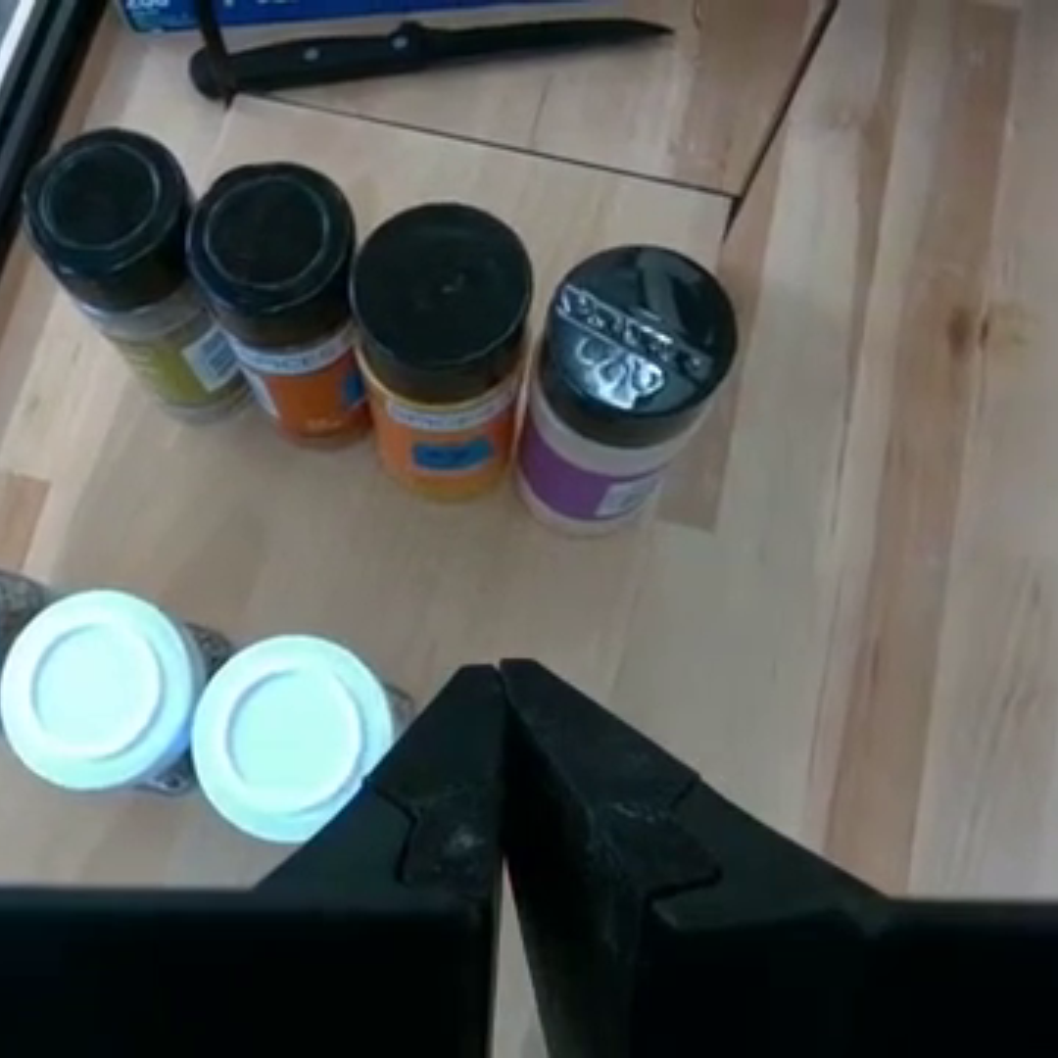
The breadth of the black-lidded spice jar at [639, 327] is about 1.6 in.
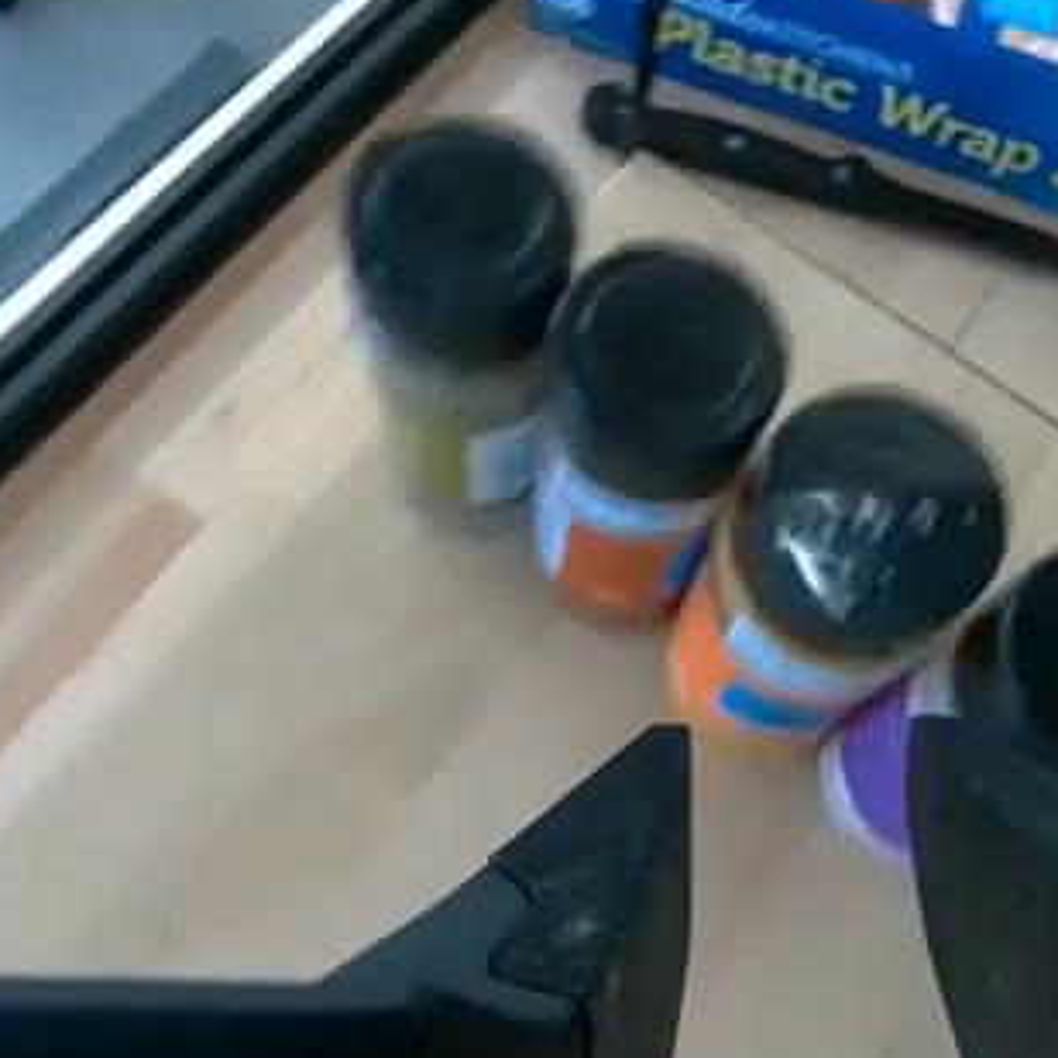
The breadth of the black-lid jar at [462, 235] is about 1.4 in.
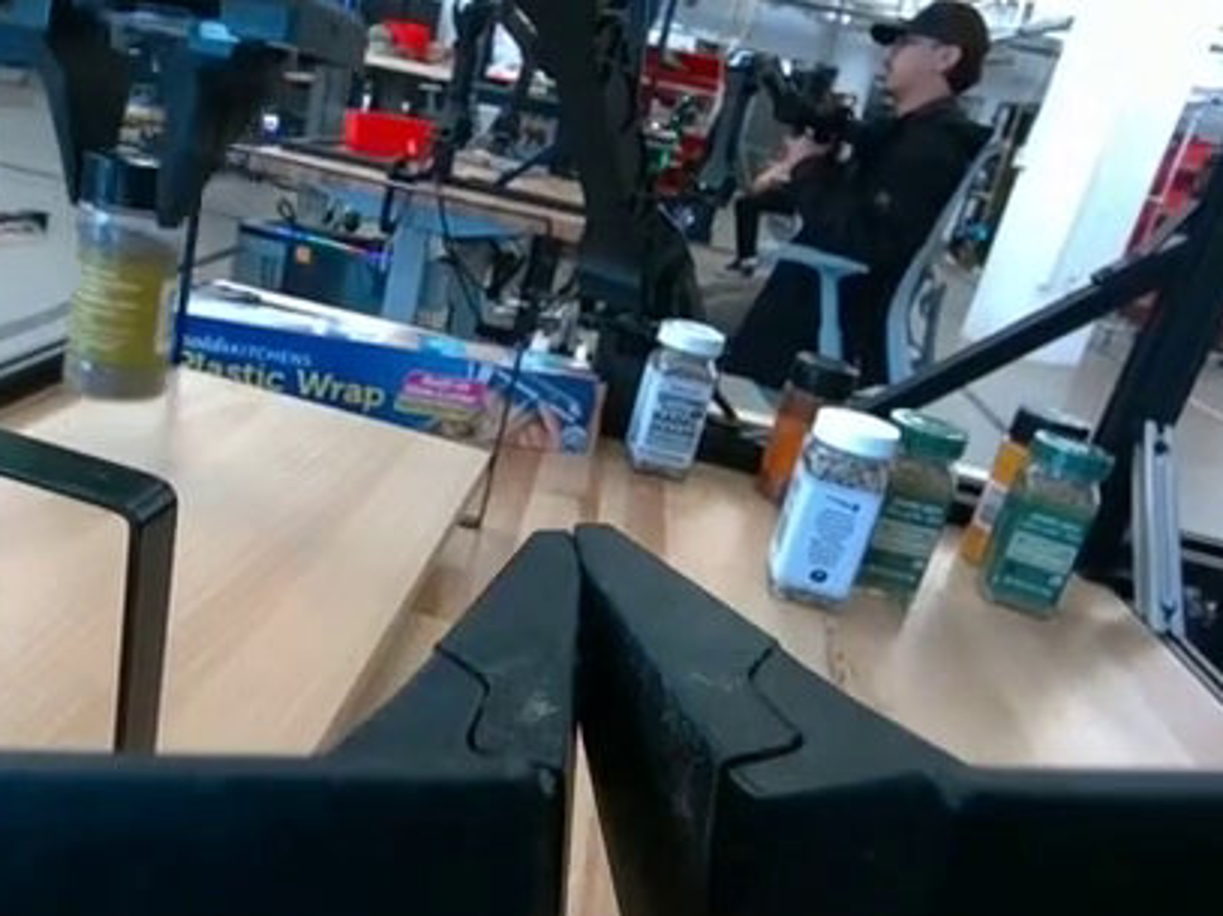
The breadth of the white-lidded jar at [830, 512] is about 1.9 in.
